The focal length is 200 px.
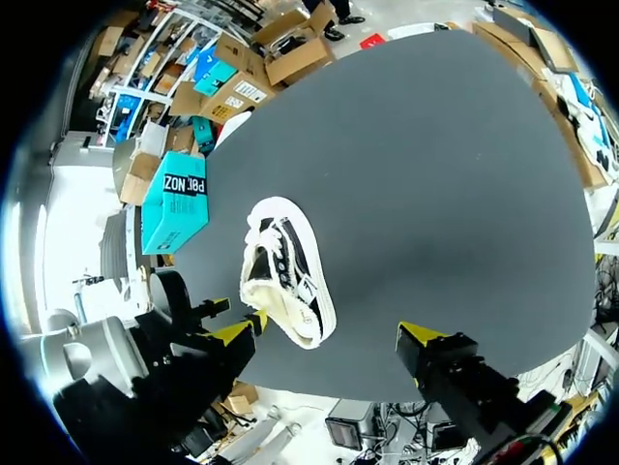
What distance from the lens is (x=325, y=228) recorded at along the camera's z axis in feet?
1.098

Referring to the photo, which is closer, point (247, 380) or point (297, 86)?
point (297, 86)

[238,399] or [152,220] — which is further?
[238,399]

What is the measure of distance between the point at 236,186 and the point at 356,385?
0.507 meters

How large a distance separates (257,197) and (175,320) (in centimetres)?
30.9

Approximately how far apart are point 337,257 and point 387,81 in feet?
1.109

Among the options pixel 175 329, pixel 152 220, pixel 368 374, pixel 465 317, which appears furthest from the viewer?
pixel 152 220

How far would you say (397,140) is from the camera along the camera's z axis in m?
0.270

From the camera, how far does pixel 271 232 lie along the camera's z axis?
29.8cm

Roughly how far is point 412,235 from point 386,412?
1146mm

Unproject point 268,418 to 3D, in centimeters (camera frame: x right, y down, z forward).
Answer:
(-53.9, 169.0, 143.3)

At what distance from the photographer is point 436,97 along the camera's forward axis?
9.03 inches

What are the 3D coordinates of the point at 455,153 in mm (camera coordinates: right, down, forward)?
(194, -137, 229)

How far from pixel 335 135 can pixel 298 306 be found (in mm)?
292

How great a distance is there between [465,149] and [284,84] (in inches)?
63.22

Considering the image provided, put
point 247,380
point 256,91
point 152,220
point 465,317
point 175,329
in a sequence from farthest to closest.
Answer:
point 256,91 > point 152,220 > point 247,380 > point 465,317 > point 175,329

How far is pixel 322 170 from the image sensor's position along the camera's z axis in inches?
13.21

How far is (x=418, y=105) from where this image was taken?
0.812 ft

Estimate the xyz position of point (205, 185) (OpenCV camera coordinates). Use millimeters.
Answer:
(-355, -187, 522)

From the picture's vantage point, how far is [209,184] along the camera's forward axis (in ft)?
1.714

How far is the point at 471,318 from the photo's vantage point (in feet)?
0.729

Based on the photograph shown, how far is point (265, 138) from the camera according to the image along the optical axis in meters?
0.407

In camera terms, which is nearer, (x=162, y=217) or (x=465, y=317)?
(x=465, y=317)
